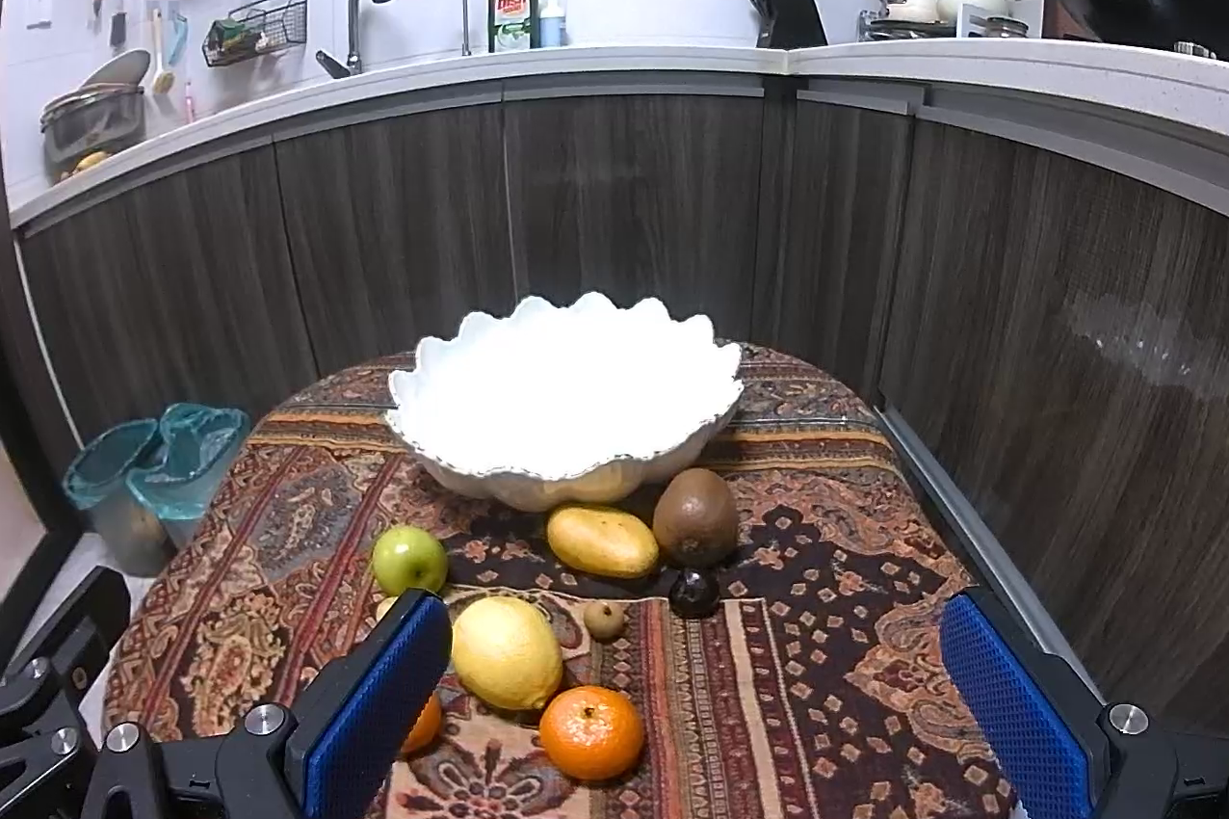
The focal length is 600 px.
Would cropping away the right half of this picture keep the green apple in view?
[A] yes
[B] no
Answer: [A]
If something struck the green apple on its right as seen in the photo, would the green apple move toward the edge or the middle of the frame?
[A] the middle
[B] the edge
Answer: [B]
